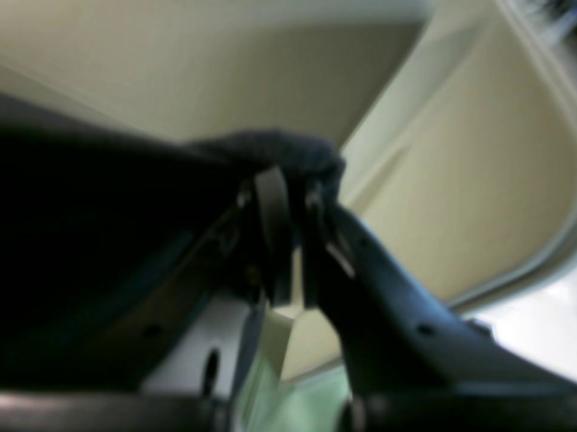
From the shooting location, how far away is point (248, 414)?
0.462m

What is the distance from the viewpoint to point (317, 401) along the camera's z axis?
517 mm

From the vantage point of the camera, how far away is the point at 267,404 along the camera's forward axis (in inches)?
19.12

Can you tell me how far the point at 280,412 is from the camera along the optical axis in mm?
487

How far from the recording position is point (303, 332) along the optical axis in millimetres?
524

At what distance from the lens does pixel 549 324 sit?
2.798 feet

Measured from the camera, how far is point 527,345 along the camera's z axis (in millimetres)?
782
